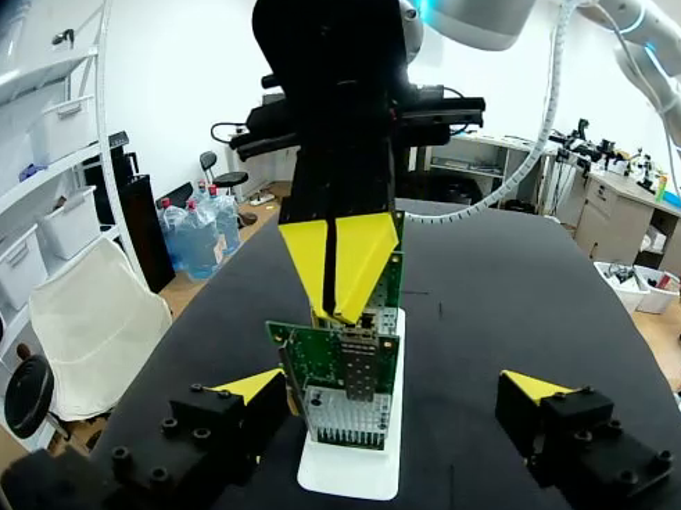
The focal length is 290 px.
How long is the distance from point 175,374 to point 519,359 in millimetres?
393

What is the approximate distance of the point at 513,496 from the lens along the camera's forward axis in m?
0.142

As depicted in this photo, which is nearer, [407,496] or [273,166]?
[407,496]

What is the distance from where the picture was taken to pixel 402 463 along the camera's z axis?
191 millimetres

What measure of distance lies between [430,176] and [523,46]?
5.730 ft

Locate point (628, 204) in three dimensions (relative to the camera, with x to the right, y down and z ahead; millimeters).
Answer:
(1770, -359, 1132)

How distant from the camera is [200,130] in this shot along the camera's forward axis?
220.6 centimetres

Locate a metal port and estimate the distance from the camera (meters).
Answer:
(359, 372), 0.133 meters

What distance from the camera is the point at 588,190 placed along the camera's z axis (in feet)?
4.794

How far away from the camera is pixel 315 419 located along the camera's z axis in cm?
16.5

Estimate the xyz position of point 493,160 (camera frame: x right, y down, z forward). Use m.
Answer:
(1.444, -0.952, 2.452)

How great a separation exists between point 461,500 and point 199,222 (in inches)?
71.84

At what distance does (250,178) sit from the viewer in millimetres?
3029

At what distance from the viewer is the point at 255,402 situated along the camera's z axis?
79mm

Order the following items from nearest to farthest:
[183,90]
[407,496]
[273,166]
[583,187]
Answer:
[407,496] < [583,187] < [183,90] < [273,166]

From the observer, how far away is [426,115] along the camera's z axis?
12.9 centimetres

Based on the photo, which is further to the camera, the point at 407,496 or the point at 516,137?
the point at 516,137

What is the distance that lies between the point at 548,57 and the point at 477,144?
1.291 metres
